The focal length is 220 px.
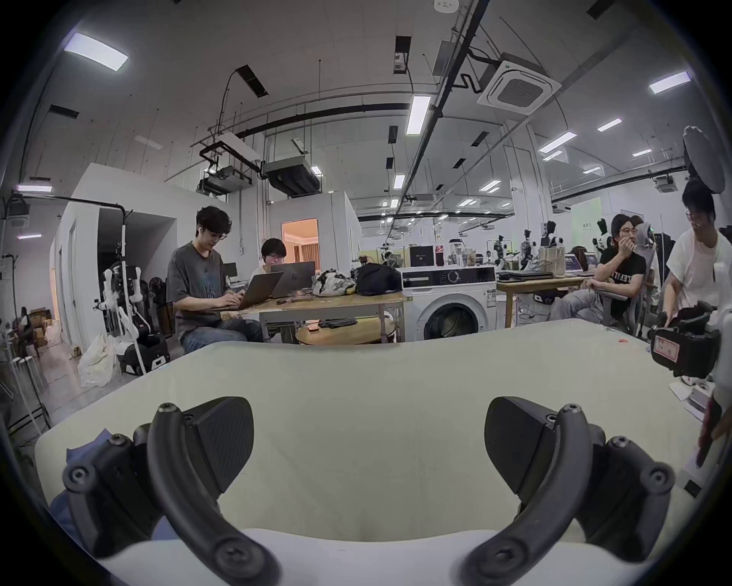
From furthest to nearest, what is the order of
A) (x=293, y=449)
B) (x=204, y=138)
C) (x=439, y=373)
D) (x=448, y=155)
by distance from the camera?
(x=448, y=155), (x=204, y=138), (x=439, y=373), (x=293, y=449)

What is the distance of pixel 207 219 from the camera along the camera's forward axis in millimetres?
1036

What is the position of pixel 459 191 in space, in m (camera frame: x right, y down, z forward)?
(3.710, -4.046, 7.517)

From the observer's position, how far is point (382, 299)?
1.018 metres

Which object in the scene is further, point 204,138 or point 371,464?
point 204,138

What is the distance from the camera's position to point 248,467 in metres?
0.259

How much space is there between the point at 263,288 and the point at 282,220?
554.6 centimetres

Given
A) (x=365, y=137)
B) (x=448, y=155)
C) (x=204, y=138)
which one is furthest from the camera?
(x=448, y=155)

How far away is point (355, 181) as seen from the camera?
7.832 meters

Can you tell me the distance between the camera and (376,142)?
621.9 centimetres

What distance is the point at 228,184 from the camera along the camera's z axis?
4373 mm

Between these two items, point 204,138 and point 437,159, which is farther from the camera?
point 437,159

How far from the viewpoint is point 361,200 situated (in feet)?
26.349

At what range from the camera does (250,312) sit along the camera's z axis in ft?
3.273

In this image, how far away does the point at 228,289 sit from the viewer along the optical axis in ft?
4.640

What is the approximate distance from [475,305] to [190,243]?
5.961 ft

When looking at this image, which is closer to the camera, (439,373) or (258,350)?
(439,373)

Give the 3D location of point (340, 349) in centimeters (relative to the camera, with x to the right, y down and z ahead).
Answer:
(-10.7, 23.2, 87.8)

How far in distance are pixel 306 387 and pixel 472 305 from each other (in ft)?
3.338

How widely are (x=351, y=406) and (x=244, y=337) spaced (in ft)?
3.070

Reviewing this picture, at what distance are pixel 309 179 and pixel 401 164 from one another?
4262 millimetres

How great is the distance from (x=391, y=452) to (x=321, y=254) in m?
6.020

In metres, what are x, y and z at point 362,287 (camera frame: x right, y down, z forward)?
(-0.022, -0.031, 1.166)
